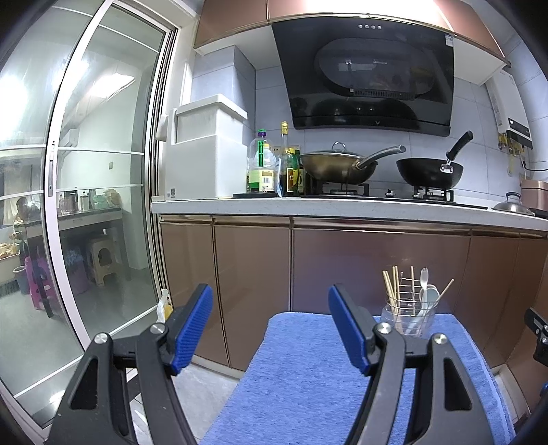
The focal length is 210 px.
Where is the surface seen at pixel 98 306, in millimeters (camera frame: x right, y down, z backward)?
(-776, 340, -661)

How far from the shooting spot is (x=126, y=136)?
758 millimetres

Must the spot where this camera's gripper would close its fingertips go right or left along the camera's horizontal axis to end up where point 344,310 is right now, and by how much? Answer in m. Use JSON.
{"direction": "right", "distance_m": 0.035}

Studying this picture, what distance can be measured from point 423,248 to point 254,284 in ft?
1.719

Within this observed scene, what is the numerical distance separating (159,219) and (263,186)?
0.427m

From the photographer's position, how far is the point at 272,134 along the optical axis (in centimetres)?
111.5

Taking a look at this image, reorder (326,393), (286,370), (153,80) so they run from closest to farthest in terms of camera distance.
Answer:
(326,393) < (286,370) < (153,80)

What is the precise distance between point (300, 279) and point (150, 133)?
3.180 ft

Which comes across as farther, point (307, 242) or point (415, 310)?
point (307, 242)

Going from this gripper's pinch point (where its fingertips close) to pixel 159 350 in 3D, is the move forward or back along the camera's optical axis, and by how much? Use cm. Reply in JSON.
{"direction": "back", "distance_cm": 6.8}

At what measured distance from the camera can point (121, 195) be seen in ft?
2.589

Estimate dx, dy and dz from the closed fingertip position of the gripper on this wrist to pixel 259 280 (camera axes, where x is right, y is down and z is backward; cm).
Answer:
(-3.6, 12.0, -51.4)

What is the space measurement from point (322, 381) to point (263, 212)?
45.7cm

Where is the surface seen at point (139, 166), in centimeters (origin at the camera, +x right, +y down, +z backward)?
(-65.9, -32.0, -86.9)

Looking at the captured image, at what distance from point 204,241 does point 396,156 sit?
3.330 ft

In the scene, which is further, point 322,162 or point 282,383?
point 322,162

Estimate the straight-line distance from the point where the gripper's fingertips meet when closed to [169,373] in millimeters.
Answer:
83

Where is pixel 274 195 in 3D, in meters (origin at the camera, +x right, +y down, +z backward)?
(0.010, -0.113, -0.680)

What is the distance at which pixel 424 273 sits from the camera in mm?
377

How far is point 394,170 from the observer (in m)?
0.942

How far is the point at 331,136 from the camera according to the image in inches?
39.86

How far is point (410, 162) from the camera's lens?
2.089ft

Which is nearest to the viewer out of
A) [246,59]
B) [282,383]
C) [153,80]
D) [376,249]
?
[282,383]

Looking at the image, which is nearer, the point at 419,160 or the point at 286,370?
the point at 286,370

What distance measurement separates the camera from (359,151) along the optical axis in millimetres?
980

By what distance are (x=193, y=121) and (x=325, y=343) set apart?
2.655 feet

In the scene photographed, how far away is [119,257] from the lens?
799 mm
